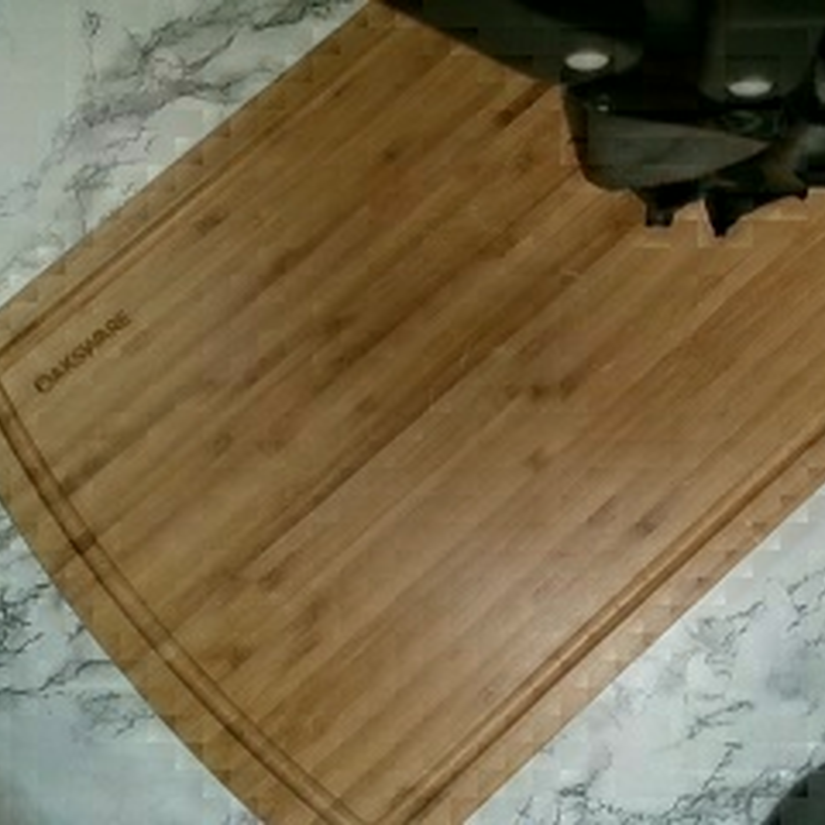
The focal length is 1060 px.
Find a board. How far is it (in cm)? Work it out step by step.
Position in the image: (486, 448)
Edge pixels: (261, 97), (703, 587)
Size in pixels = √((703 - 261)² + (587 - 97)²) = 660 px
Physical size ≈ 29.2 cm
Depth = focal length × physical size / size in pixels = 1060 × 29.2 / 660 = 46.9 cm
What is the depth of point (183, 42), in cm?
49.0
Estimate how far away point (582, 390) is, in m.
0.454
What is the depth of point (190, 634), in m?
0.442
